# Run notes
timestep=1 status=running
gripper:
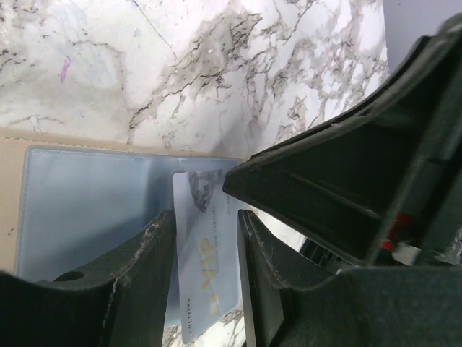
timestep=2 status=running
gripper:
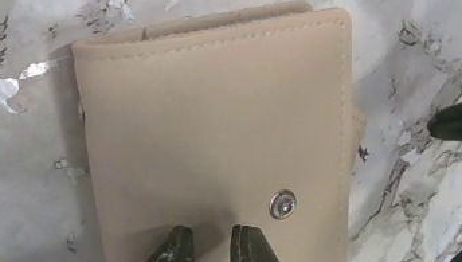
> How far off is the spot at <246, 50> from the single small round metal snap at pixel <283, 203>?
4.6 centimeters
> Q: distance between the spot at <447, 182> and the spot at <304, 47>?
14.0 centimeters
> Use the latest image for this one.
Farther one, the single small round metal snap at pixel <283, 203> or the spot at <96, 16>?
The single small round metal snap at pixel <283, 203>
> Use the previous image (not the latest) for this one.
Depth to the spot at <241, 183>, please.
16.4 centimeters
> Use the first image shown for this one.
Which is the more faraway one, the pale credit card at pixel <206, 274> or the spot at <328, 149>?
The pale credit card at pixel <206, 274>
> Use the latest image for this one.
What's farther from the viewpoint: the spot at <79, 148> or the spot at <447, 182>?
The spot at <447, 182>
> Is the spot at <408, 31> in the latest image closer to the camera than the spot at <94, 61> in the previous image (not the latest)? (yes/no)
No
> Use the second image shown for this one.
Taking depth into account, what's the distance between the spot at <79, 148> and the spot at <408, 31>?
13.3 centimeters
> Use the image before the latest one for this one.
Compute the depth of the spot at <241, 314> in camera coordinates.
24.3 centimeters
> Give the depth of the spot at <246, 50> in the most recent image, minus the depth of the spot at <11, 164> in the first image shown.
2.7 centimeters
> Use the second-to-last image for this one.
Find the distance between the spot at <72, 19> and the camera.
12.9 centimeters
